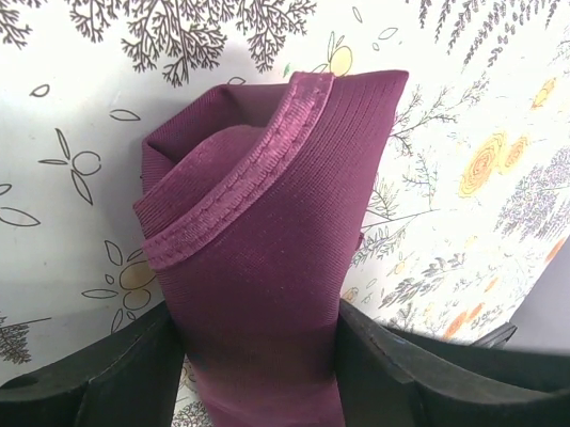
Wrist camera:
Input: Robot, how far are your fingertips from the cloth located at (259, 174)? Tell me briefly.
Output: About 6.8 cm from the cloth.
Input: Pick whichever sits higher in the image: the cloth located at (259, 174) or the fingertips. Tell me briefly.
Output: In the image, the cloth located at (259, 174) appears higher than the fingertips.
